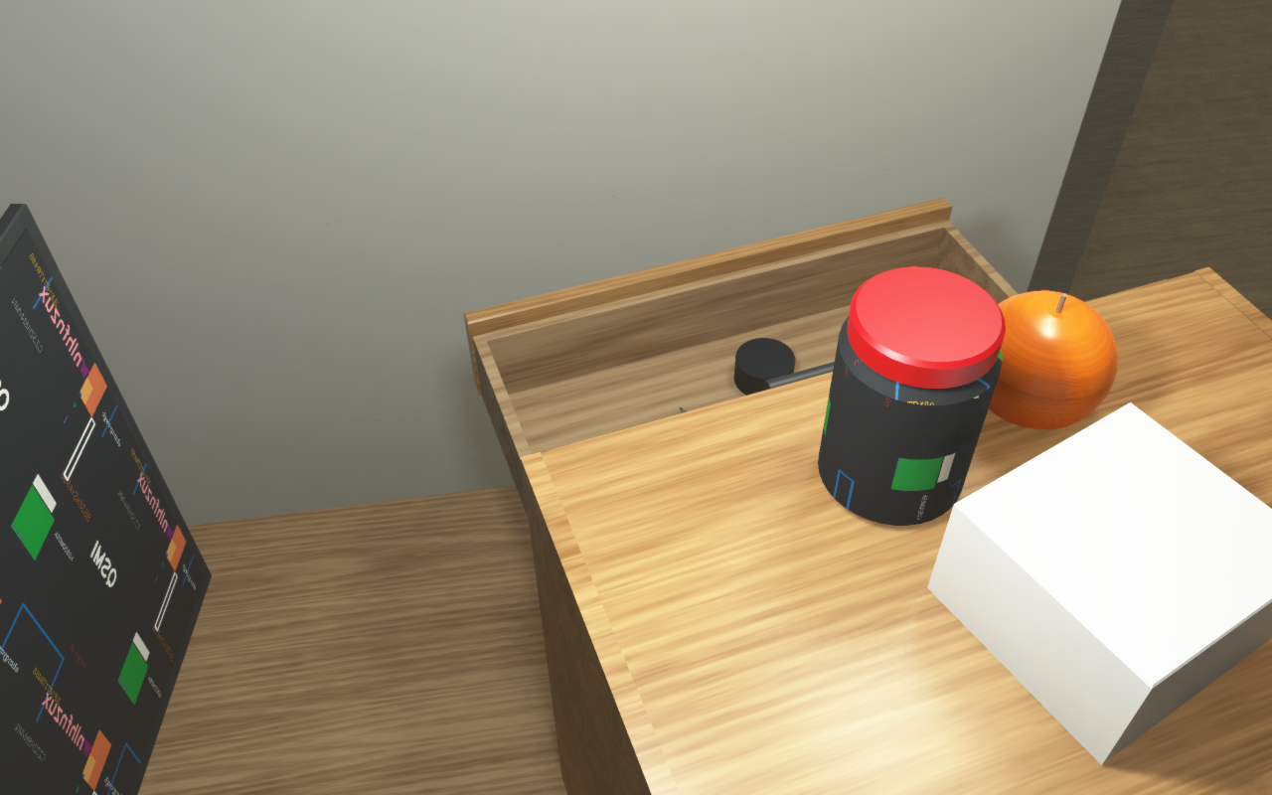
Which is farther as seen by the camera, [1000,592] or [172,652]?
[172,652]

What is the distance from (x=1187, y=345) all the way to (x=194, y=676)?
2.406ft

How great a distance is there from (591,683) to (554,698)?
20.3 cm

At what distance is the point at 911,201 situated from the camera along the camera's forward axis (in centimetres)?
120.1

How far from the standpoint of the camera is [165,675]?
690 mm

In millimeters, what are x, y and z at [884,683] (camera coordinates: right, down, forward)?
(102, 118, 447)

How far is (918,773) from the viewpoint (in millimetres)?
420

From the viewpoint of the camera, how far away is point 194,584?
734mm

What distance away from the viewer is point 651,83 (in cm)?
104.8

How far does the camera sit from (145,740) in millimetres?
663

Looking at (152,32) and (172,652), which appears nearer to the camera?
(172,652)

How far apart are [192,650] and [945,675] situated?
0.64 meters

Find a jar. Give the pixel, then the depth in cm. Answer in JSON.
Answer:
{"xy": [909, 394], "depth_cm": 44.0}

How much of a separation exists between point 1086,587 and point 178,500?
1.21 meters

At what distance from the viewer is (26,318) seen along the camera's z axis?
0.54 meters

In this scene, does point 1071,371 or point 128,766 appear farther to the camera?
point 128,766

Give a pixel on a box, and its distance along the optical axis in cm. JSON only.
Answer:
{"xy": [1111, 576], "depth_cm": 41.1}

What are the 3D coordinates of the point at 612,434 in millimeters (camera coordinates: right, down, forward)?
(-12, 19, 545)

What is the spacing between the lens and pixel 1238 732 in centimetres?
43.1
